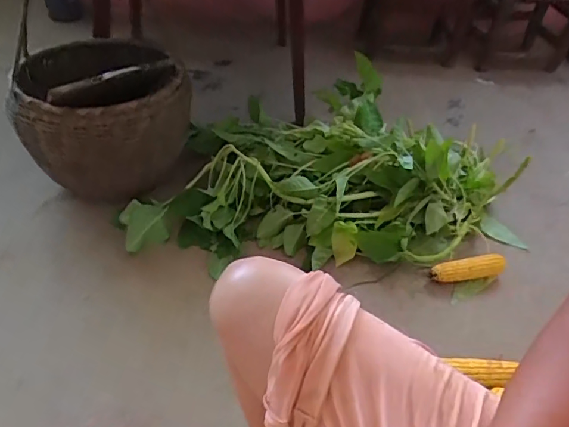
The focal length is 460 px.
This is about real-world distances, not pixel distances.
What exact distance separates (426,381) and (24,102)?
0.923m

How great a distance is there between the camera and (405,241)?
1.081 metres

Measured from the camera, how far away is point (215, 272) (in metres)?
1.081

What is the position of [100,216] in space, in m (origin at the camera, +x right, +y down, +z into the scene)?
(-0.460, 0.008, 1.149)

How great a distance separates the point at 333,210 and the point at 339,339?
65.7 centimetres

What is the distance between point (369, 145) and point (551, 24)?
1.639 metres

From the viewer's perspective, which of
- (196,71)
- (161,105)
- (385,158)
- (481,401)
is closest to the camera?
(481,401)

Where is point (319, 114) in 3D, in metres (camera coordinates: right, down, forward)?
(0.104, -0.299, 1.374)

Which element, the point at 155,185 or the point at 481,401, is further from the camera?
the point at 155,185

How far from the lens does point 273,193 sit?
1099mm

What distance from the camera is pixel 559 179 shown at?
56.36 inches

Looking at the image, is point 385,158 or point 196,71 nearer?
point 385,158

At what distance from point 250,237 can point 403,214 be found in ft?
1.262

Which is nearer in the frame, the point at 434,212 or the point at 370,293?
the point at 370,293

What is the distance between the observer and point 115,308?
0.949 metres

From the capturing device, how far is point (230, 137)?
126.9 cm

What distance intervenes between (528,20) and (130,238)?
6.599 feet

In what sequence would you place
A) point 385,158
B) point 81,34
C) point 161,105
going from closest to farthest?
point 161,105, point 385,158, point 81,34

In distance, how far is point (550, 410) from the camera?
0.956 feet

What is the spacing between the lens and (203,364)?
893 millimetres

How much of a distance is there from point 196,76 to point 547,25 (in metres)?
1.670

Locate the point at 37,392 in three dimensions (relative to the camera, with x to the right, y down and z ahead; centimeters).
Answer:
(-44.7, 32.3, 84.1)

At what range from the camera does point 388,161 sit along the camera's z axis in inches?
44.67
